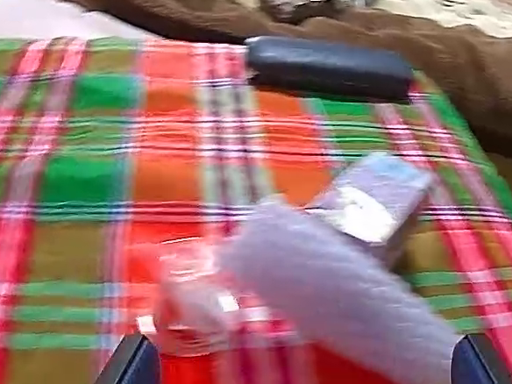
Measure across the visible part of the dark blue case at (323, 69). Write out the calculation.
Real span ≈ 14.6 cm
Edges: (245, 59), (414, 82)
Apparent span = √((414 - 245)² + (82 - 59)²) = 171 px
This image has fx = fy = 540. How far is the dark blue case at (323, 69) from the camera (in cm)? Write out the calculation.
Depth = focal length · real span / apparent span = 540 · 14.6 / 171 = 46.1 cm
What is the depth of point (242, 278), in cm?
21.3
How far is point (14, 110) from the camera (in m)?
0.34
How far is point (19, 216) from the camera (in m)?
0.27
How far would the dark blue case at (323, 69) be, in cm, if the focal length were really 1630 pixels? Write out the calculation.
Depth = focal length · real span / apparent span = 1630 · 14.6 / 171 = 139.2 cm
